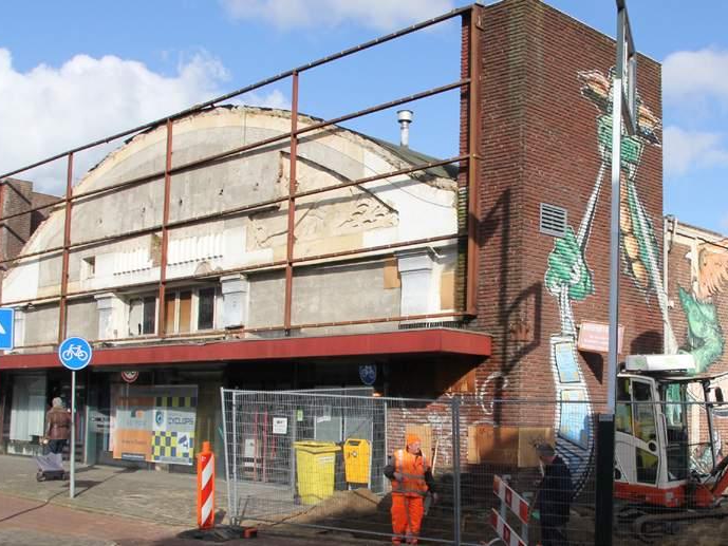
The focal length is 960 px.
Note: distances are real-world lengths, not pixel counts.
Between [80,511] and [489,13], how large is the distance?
11.0 meters

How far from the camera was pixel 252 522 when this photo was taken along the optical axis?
46.4 feet

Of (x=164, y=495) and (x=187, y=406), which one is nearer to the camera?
(x=164, y=495)

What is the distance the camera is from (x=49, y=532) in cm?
1396

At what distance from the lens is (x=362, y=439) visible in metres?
14.7

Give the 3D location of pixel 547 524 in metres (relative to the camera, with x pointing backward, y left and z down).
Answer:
(-10.74, -2.06, 2.82)

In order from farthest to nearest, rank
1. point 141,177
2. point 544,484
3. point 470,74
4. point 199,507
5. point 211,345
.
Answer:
1. point 141,177
2. point 211,345
3. point 470,74
4. point 199,507
5. point 544,484

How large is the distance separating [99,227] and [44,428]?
20.1 feet

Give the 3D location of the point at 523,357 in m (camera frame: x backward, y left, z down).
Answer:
(-15.43, -2.57, 1.36)

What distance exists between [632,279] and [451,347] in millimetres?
5008

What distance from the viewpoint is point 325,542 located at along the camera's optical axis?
1270cm

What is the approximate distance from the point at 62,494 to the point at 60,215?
431 inches

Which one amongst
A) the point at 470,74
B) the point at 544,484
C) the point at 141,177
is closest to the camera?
the point at 544,484

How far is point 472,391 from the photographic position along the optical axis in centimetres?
1597

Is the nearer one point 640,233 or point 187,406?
point 640,233

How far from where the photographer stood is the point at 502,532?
33.4ft

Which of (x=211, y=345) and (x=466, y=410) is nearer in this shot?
(x=466, y=410)

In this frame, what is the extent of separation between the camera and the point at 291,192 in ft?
63.7

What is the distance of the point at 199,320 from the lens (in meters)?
22.3

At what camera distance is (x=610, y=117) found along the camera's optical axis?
17.9m

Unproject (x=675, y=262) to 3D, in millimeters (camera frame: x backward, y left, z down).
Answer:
(-19690, -6435, -218)

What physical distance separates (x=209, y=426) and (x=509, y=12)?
1126 centimetres

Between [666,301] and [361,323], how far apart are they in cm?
627
